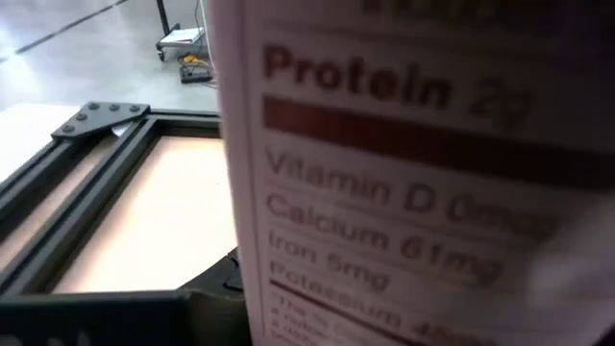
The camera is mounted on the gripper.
<question>Is the surface at 132,234 nearer than 17 centimeters to the camera or not?</question>
<answer>no</answer>
<question>Depth to the surface at 113,133, please. A rough figure will do.</question>
<answer>approximately 31 centimeters</answer>
<question>Compare the surface at 149,298 with the surface at 79,59: which one is closer to the camera?</question>
<answer>the surface at 149,298</answer>
<question>Please tell me whether the surface at 174,129 or the surface at 104,275 is farther from the camera.</question>
<answer>the surface at 174,129</answer>
<question>How far into the scene is the surface at 61,133, counting from the camera? A rough figure will do.</question>
<answer>approximately 27 centimeters</answer>
<question>Estimate, in the real 3D scene, the distance from the surface at 104,275 to the surface at 113,133. A rough figure will do.</question>
<answer>approximately 16 centimeters</answer>
<question>Please determine how far apart the surface at 79,59 and the surface at 149,298 are. A rough figure will do.</question>
<answer>approximately 342 centimeters</answer>
